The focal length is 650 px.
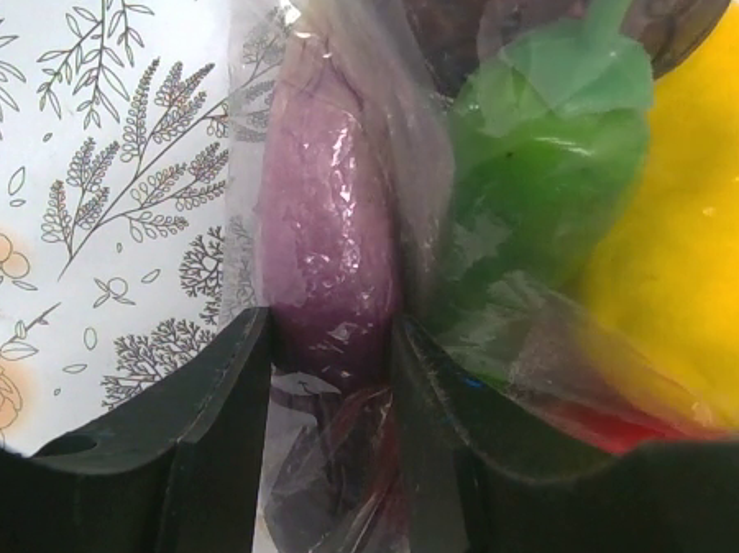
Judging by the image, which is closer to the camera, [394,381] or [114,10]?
[394,381]

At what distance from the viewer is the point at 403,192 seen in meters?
0.130

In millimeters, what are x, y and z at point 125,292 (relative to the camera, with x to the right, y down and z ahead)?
(-70, 5, 182)

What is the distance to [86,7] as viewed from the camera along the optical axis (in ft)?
0.500

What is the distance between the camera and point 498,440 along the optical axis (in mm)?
78

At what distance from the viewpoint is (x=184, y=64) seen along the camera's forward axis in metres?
0.158

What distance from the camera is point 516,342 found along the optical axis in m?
0.138

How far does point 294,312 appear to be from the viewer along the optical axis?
0.438 feet

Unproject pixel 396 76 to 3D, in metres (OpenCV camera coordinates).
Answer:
(0.005, -0.037, 0.119)

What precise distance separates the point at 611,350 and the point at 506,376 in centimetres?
2.3

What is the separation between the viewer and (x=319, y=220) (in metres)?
0.130

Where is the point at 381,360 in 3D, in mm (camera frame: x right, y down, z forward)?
(2, 14, 110)

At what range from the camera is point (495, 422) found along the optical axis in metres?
0.085

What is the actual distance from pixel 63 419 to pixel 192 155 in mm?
98

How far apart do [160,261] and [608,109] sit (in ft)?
0.418

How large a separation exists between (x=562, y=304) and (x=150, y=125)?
111 mm

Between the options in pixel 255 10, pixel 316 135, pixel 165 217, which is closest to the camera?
pixel 316 135

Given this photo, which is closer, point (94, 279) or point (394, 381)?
point (394, 381)

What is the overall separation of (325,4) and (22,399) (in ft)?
0.509

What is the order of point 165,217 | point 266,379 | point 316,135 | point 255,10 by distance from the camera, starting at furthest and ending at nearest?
point 165,217
point 255,10
point 316,135
point 266,379

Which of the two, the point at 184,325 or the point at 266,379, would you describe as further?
the point at 184,325

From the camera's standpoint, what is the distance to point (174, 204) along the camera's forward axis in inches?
6.77
